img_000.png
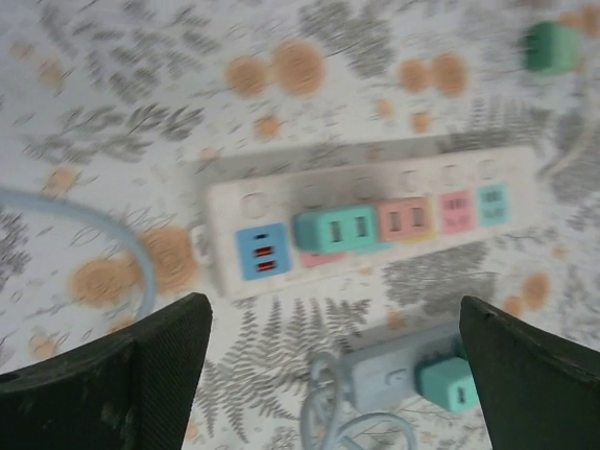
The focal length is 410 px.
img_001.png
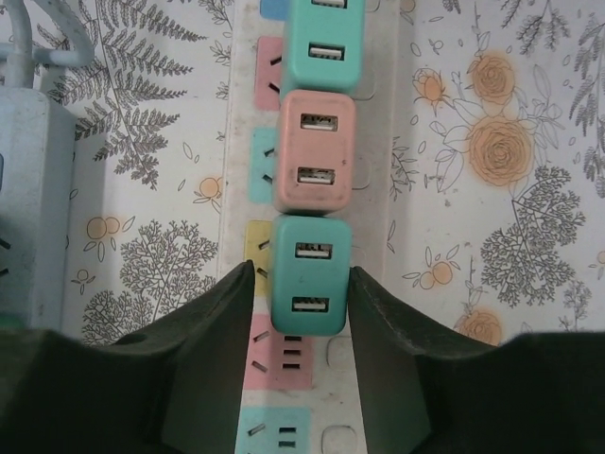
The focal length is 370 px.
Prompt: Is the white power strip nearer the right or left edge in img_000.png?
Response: right

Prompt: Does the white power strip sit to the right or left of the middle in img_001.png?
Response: left

